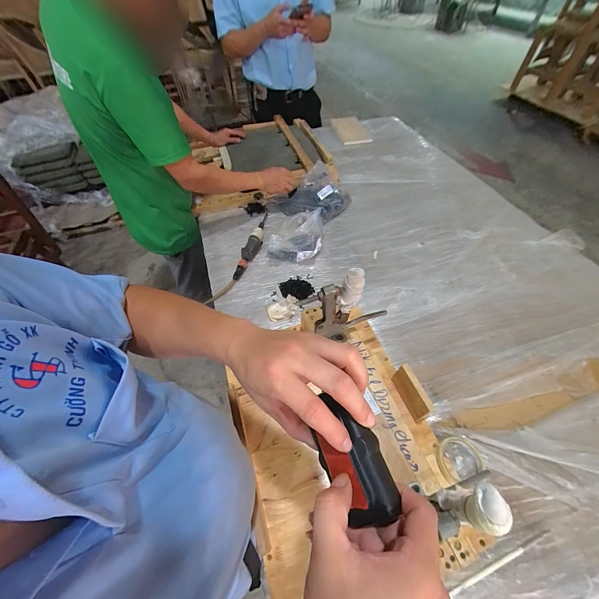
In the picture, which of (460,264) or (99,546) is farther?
(460,264)

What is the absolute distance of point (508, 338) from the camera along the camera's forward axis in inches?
27.79

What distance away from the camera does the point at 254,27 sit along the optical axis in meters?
1.119

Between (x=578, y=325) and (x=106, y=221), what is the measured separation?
9.076ft

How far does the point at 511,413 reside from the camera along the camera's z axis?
60.3 centimetres

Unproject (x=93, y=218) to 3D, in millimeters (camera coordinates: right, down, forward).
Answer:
(-1658, -654, 2156)

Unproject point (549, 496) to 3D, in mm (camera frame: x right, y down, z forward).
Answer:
(476, 374, 510)

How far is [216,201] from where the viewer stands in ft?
3.513

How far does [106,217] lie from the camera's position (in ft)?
7.017

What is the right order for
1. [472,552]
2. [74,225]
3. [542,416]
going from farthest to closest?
[74,225] > [542,416] > [472,552]

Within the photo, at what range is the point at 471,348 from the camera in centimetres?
69.5

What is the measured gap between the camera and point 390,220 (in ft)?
3.292

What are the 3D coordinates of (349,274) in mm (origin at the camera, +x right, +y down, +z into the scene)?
(84, -42, 447)

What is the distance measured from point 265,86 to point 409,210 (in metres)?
0.931

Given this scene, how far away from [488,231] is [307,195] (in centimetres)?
65.4

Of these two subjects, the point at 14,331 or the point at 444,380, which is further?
the point at 444,380

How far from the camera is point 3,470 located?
0.120 metres

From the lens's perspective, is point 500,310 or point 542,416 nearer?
point 542,416

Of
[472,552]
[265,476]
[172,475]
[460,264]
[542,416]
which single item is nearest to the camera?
[172,475]

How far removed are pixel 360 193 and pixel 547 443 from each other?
0.965 m

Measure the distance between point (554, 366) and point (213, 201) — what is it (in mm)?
1195

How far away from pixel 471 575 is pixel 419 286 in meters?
0.628

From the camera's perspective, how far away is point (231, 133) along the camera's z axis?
3.955ft
